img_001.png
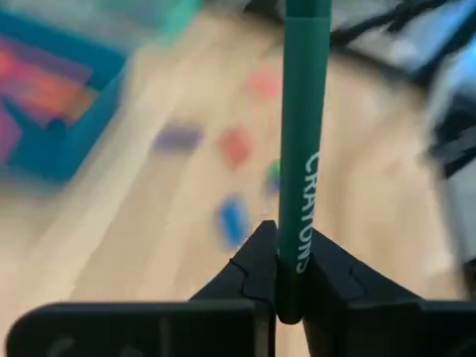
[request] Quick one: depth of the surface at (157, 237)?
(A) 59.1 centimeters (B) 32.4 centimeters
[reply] (B)
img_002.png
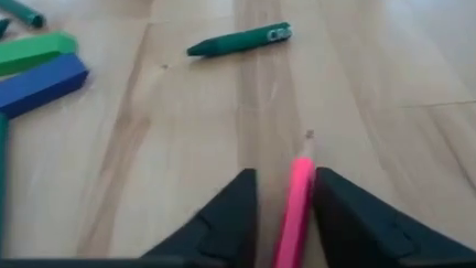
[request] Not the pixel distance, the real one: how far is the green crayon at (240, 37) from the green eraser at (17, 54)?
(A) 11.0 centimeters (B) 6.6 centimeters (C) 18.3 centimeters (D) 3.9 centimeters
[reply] (A)
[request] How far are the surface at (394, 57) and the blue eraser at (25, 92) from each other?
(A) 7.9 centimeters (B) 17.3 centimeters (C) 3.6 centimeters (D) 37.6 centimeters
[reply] (B)
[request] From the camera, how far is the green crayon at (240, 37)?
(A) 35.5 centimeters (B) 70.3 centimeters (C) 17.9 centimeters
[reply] (C)
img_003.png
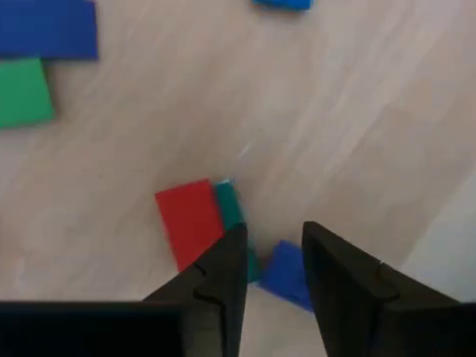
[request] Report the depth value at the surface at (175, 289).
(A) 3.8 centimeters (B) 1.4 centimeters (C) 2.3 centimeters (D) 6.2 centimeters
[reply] (D)
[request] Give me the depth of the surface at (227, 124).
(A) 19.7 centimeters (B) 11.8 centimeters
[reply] (B)
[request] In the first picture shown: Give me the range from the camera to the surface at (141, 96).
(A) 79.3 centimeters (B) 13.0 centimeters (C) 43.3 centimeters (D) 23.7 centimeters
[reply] (C)
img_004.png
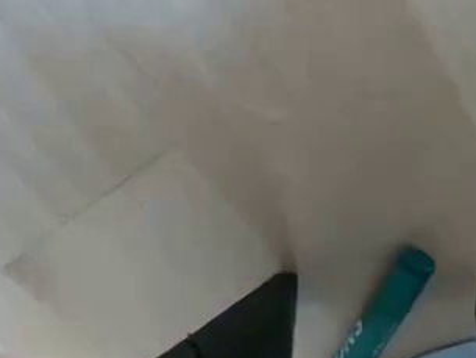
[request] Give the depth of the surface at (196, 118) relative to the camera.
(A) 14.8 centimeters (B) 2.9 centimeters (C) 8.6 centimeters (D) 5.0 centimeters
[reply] (C)
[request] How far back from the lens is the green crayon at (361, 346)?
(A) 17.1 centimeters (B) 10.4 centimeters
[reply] (B)
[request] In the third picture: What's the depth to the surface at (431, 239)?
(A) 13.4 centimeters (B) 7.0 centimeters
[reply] (A)
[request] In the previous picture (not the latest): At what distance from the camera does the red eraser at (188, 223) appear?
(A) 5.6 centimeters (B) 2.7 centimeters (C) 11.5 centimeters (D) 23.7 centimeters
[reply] (C)
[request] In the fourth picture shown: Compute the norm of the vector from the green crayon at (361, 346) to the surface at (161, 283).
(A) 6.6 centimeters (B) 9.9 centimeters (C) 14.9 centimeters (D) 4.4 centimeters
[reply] (D)
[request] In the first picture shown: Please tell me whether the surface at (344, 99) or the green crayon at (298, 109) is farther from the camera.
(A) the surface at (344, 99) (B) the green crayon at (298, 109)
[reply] (A)
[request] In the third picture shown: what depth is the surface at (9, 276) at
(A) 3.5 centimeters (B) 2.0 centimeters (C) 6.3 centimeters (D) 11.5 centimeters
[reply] (D)
